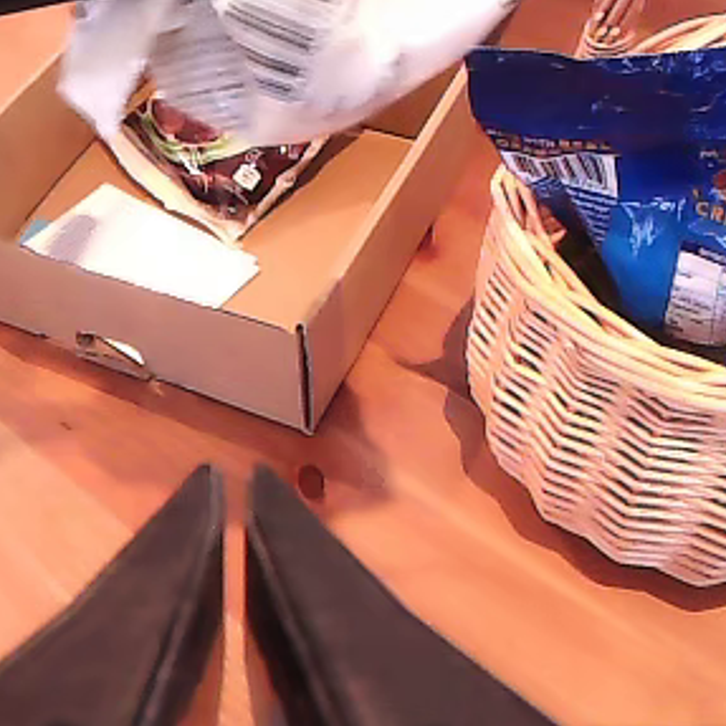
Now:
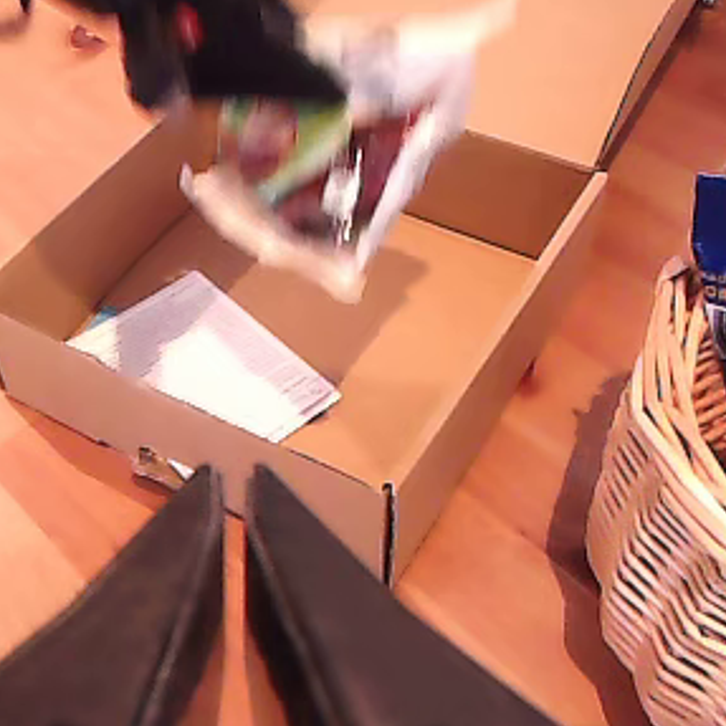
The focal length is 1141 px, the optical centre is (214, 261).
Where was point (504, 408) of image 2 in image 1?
[406, 270]
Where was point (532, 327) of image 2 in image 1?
[424, 195]
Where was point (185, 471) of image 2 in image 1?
[127, 351]
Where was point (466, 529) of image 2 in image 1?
[378, 376]
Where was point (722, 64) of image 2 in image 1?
out of view
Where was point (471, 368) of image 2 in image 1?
[368, 225]
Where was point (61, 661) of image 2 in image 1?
on the gripper
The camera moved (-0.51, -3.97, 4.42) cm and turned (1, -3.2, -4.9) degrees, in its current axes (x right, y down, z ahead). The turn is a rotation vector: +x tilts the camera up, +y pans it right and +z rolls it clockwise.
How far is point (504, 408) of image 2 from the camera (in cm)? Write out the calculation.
Match in image 1: (406, 270)
Lens distortion: small
Without the rotation = (406, 270) rotated by (-1, 3.2, 4.9) degrees = (470, 309)
Shift in y = 309 - 408 = -99 px
Pixels from centre = 309 - 261 = 48 px
Depth = (focal length * move down - pixels from centre * move ahead) / shift = (1141 * (-3.97) - 48 * 4.42) / (-99) = (-4529.77 - 212.16) / (-99) = -4741.93 / (-99) = 47.9 cm
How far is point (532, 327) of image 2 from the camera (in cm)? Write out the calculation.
Match in image 1: (424, 195)
Lens distortion: small
Without the rotation = (424, 195) rotated by (-1, 3.2, 4.9) degrees = (494, 235)
Shift in y = 235 - 327 = -92 px
Pixels from centre = 235 - 261 = -26 px
Depth = (focal length * move down - pixels from centre * move ahead) / shift = (1141 * (-3.97) - (-26) * 4.42) / (-92) = (-4529.77 - (-114.92)) / (-92) = -4414.85 / (-92) = 48.0 cm
